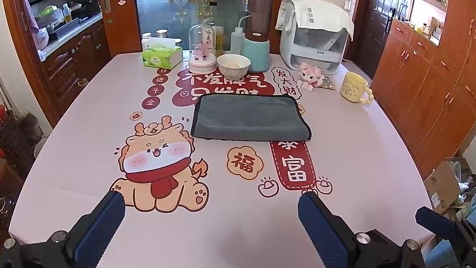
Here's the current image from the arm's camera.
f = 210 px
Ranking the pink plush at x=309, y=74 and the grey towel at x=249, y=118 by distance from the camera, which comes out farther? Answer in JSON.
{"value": "pink plush"}
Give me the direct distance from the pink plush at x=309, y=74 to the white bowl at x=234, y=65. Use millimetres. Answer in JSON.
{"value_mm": 265}
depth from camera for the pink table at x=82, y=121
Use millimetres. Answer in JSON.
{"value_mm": 547}
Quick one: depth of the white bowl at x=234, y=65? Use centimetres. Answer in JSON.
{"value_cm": 68.3}
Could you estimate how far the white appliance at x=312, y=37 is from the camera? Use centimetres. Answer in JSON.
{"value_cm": 65.3}
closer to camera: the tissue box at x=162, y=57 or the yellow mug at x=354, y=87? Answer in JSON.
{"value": "yellow mug"}
